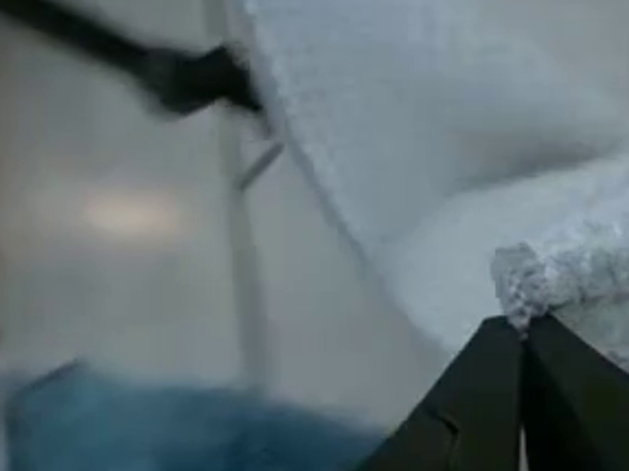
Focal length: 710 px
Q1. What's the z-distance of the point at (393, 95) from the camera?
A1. 15.4cm

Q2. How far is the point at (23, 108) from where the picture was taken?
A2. 553.4cm

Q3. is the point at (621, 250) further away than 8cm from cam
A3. Yes

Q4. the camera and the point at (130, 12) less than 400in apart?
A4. Yes

